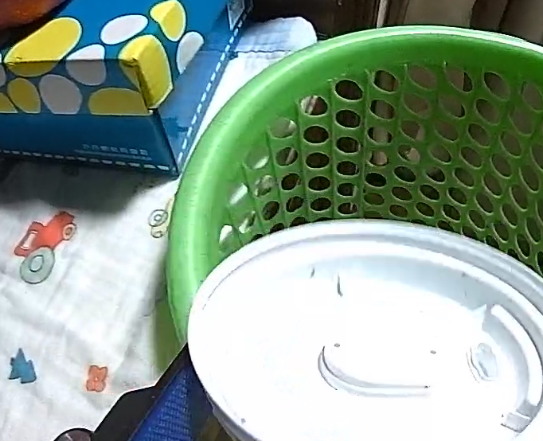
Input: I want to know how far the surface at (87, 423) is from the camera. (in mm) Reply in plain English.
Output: In camera coordinates, the surface at (87, 423) has a depth of 193 mm.
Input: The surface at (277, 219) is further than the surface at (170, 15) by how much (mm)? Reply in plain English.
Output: The surface at (277, 219) is farther from the camera than the surface at (170, 15) by 67 mm.
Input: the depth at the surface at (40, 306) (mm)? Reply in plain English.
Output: The surface at (40, 306) sits 228 mm from the camera.
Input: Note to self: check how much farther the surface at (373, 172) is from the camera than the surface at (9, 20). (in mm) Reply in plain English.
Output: Seen from the camera, the surface at (373, 172) lies further off than the surface at (9, 20) by about 109 mm.
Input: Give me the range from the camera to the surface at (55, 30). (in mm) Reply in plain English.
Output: The z-distance from the camera to the surface at (55, 30) is 214 mm.
